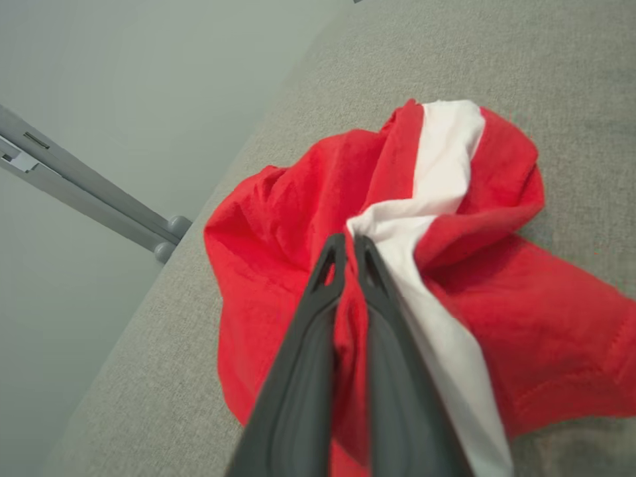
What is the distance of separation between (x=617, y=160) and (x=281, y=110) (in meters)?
0.27

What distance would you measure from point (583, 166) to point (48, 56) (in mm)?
668

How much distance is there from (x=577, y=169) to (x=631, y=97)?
6.5 cm

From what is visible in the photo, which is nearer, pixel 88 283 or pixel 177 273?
pixel 177 273

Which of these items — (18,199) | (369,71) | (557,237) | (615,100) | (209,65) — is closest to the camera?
(557,237)

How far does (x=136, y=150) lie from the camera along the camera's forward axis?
1.962 ft

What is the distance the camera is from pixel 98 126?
0.54 m

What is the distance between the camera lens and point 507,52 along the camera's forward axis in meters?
0.23

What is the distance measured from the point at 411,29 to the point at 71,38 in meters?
0.52

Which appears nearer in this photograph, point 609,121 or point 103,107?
point 609,121

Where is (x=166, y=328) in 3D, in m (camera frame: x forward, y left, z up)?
(0.228, 0.104, -0.062)

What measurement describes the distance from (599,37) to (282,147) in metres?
0.25

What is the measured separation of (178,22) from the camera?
0.62m

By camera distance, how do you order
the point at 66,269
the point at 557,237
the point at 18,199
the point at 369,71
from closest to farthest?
the point at 557,237 < the point at 369,71 < the point at 18,199 < the point at 66,269

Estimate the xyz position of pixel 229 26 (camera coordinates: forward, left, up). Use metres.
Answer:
(0.666, 0.186, 0.445)

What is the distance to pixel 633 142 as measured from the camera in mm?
152

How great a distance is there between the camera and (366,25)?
0.35 m

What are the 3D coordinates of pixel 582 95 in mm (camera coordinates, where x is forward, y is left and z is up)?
(179, -162, 87)

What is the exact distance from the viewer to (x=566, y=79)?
0.624ft

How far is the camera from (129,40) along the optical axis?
0.56 meters

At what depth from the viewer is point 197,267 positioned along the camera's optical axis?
0.25m

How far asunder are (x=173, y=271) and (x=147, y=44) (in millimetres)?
536

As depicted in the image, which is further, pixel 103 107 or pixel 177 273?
pixel 103 107
